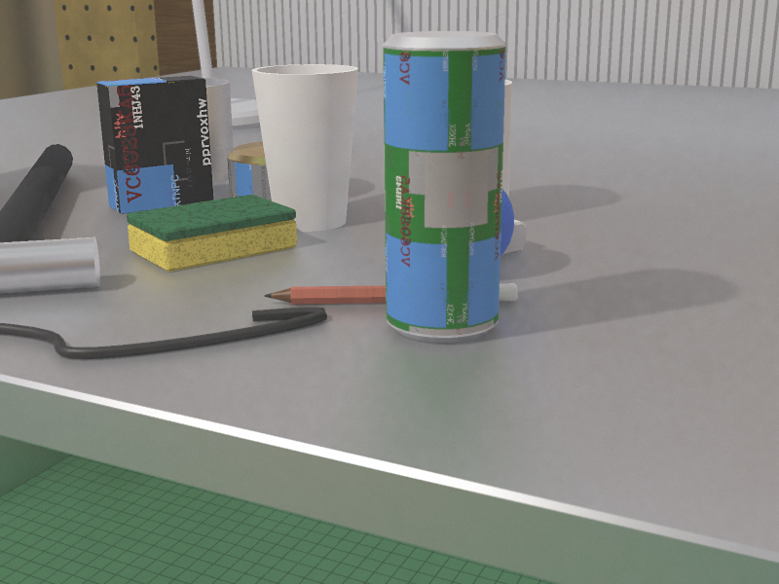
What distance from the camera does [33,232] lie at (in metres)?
0.590

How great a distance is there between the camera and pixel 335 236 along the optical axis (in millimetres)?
622

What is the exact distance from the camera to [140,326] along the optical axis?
1.528 ft

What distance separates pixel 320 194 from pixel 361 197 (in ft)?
0.349

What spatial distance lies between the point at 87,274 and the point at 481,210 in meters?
0.218

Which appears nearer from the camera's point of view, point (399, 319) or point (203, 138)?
point (399, 319)

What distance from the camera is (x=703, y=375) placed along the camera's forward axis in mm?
404

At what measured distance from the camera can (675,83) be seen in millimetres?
1409

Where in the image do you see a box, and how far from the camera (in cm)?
(156, 142), 68.3 cm

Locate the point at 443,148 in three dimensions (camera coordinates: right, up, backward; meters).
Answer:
(0.023, 0.060, -0.410)

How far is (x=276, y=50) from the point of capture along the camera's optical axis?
1688 mm

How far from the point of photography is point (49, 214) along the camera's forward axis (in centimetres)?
68.4

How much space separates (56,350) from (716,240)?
0.393m

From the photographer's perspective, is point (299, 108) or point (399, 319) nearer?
point (399, 319)

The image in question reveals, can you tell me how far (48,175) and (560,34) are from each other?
0.961m

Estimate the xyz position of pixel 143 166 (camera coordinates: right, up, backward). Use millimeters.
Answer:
(-172, 87, -682)

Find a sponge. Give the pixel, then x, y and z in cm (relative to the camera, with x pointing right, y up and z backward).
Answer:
[211, 232], at (-10.2, 3.4, -55.8)

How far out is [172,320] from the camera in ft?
1.552

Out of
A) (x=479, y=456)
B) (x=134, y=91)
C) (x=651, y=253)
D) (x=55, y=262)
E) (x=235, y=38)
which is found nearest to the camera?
(x=479, y=456)
